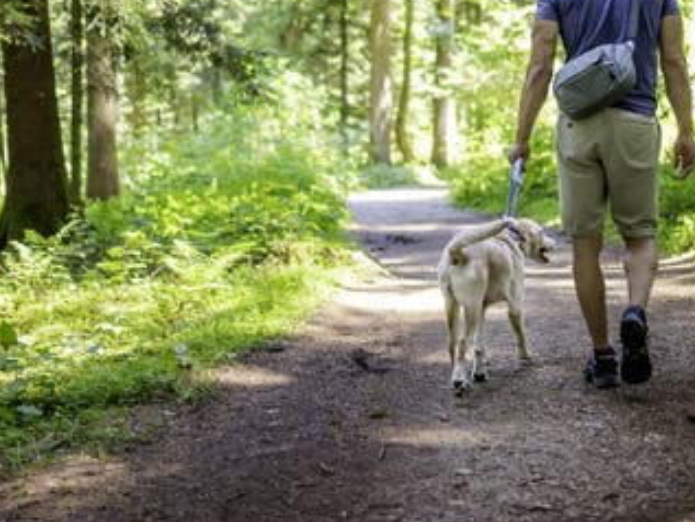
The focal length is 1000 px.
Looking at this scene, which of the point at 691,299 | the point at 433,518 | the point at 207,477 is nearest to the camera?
the point at 433,518

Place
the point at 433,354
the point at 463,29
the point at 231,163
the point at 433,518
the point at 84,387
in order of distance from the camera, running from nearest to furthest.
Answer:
the point at 433,518
the point at 84,387
the point at 433,354
the point at 231,163
the point at 463,29

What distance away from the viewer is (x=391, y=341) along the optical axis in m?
7.26

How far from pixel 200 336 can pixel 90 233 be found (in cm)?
506

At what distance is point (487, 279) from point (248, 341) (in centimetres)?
206

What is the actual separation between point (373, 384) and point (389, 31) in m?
23.9

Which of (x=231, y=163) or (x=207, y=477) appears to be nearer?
(x=207, y=477)

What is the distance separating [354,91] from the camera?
138ft

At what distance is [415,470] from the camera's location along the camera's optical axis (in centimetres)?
413

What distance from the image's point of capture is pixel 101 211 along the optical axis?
13.5 m

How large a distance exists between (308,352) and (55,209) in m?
7.14

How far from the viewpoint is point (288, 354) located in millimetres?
6845

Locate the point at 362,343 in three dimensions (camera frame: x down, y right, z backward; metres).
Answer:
(0.59, 0.11, -7.22)

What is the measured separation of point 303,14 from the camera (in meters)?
30.3

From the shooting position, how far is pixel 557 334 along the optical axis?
6.95 m

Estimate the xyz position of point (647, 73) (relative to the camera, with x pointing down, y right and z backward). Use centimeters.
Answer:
(-94, 151, -495)

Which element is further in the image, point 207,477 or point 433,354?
point 433,354

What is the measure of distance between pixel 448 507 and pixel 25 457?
205cm

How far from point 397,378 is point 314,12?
25861 millimetres

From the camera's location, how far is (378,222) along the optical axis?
16.7m

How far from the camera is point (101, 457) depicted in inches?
180

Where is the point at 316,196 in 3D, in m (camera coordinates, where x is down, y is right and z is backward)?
(-0.87, -0.41, -13.38)

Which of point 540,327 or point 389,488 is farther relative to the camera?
point 540,327
